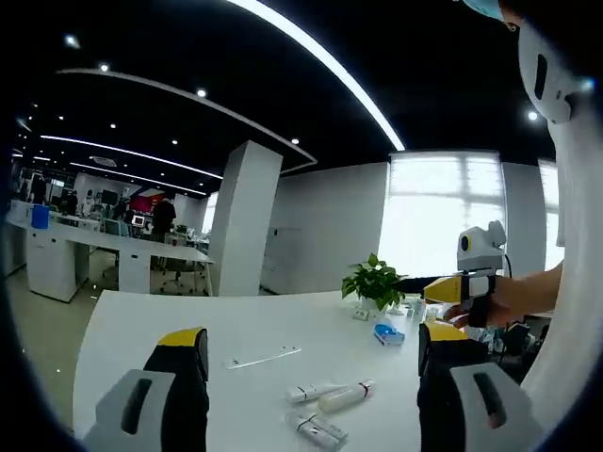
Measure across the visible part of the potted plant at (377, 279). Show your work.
True size ≈ 28.4 cm
Endpoints: (363, 306), (386, 263)
Size in the image = √((386 - 363)² + (306 - 263)²) = 49 px
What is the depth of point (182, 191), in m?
5.29
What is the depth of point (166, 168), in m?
4.17
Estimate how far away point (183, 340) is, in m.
0.08
